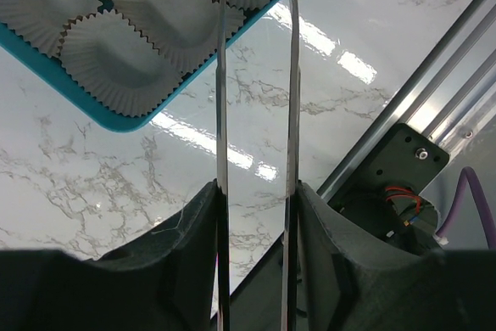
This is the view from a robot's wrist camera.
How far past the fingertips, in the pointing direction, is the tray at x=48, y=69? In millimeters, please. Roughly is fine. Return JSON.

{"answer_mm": 92}

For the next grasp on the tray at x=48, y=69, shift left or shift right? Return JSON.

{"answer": "left"}

